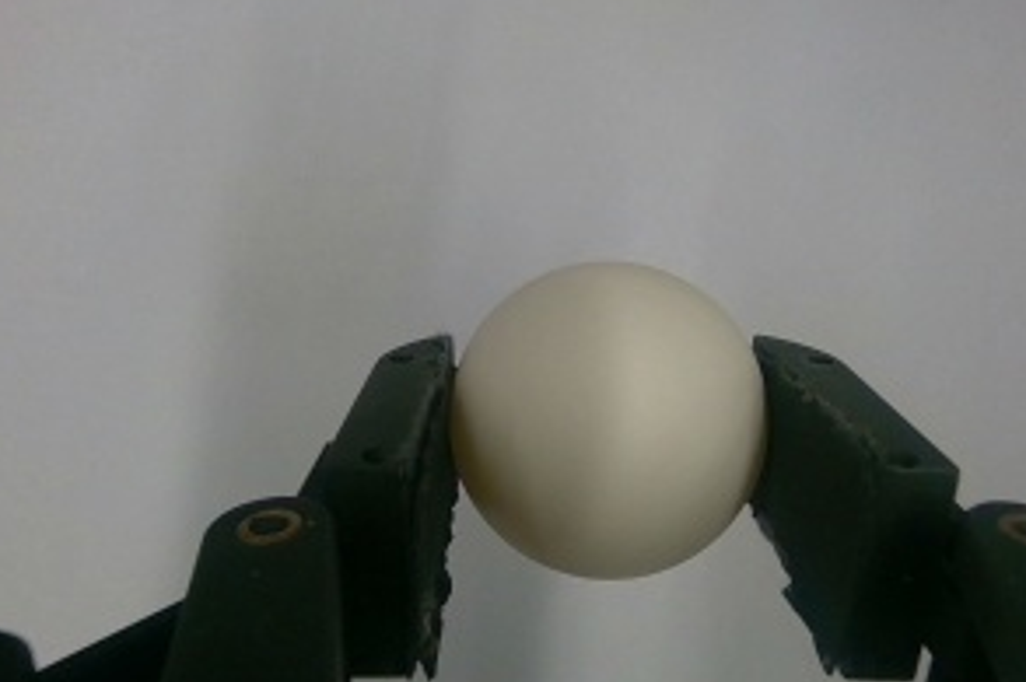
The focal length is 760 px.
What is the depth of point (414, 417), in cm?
7.6
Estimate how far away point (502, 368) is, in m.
0.08
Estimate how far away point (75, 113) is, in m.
0.26
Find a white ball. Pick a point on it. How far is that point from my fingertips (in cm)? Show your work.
Where the fingertips would meet: pixel (600, 400), depth ~ 11.4 cm
White ball: pixel (611, 424), depth ~ 7.5 cm
Ahead = object depth - fingertip depth = 7.5 - 11.4 = -3.9 cm
Right of the fingertips ~ -0.2 cm
Down from the fingertips ~ 0.0 cm
Total distance = sqrt(ahead**2 + right**2 + down**2) = sqrt((-3.9)**2 + (-0.2)**2 + 0.0**2) = 3.9 cm
